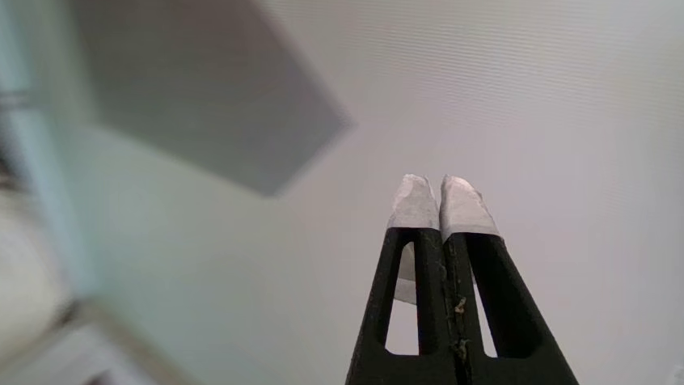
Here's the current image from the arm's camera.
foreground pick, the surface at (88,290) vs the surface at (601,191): surface at (601,191)
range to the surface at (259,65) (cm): 32.9
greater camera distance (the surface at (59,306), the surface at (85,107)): surface at (59,306)
